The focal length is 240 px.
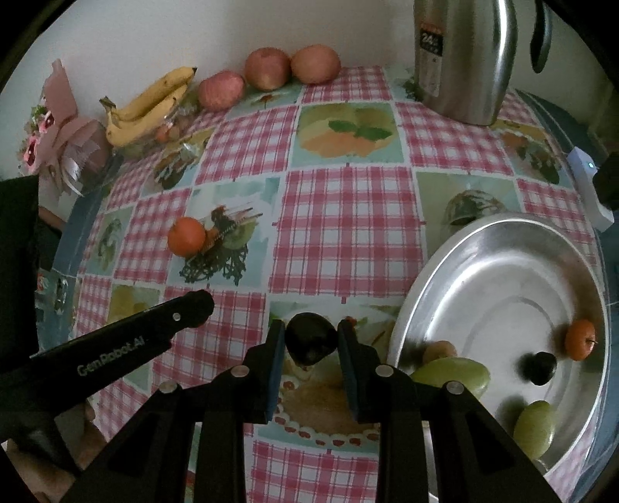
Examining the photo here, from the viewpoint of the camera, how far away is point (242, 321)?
18.7 cm

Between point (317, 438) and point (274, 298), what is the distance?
4.56 inches

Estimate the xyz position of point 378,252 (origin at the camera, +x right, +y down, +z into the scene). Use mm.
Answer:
(55, -11, 179)

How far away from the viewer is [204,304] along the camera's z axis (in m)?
0.149

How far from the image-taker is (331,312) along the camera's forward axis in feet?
0.565

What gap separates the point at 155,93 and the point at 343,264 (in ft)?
1.379

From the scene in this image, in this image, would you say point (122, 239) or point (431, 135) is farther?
point (122, 239)

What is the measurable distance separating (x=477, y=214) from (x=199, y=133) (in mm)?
385

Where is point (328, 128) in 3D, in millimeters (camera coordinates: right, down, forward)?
(22, -154, 234)

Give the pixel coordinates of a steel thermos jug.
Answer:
(460, 58)

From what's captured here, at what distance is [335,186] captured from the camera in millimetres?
208

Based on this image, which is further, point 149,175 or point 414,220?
point 149,175

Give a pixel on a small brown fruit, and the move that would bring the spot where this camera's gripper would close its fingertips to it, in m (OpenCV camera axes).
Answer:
(439, 350), offset (0.083, 0.018, -0.001)

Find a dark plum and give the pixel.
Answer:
[538,367]

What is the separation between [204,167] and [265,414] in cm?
28.8

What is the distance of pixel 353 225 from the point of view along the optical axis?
19.0 cm

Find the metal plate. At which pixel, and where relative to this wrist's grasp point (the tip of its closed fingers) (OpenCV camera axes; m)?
(483, 247), offset (0.129, -0.050, 0.012)

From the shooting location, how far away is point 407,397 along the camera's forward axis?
0.063 metres

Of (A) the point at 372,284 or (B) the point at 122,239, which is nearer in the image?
(A) the point at 372,284

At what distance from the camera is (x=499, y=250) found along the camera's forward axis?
0.470 feet

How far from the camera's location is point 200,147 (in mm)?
282
